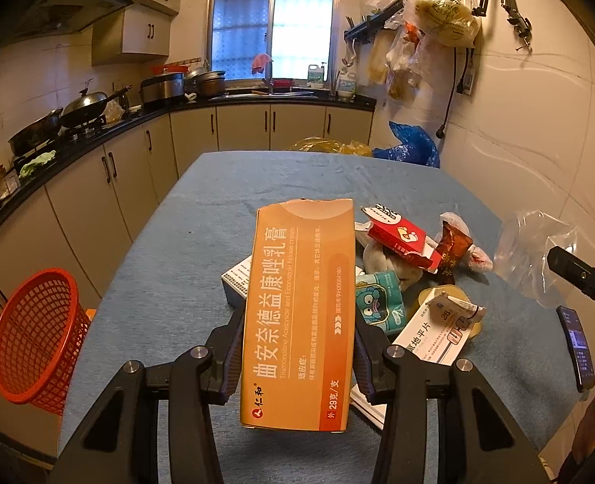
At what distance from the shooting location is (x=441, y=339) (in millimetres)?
146

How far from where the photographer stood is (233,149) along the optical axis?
60.81 inches

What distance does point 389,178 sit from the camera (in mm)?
491

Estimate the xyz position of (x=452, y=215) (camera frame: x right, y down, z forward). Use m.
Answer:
(0.217, -0.038, 0.281)

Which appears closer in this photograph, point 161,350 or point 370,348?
point 370,348

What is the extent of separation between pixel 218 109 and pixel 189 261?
148.5cm

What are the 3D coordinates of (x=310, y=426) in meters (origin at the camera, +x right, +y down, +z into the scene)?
(0.005, 0.073, 0.074)

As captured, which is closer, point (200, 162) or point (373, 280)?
point (373, 280)

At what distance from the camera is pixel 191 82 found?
1500 mm

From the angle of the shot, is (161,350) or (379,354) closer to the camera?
(379,354)

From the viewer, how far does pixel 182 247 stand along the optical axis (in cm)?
26.7

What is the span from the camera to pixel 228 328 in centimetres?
9.1

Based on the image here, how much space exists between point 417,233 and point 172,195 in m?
0.376

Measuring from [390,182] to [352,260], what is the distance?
43.9cm

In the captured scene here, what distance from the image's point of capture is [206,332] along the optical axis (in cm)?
18.3

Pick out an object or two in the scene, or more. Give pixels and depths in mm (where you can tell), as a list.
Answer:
- long orange medicine box (299, 312): 92 mm
- white pill box (430, 341): 148 mm
- teal tissue pack (378, 302): 186 mm
- red carton (401, 244): 201 mm
- blue-covered table (229, 195): 375 mm
- red mesh basket (37, 339)

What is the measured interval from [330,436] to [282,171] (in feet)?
1.461

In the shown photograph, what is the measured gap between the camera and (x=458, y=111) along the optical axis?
24.26 inches
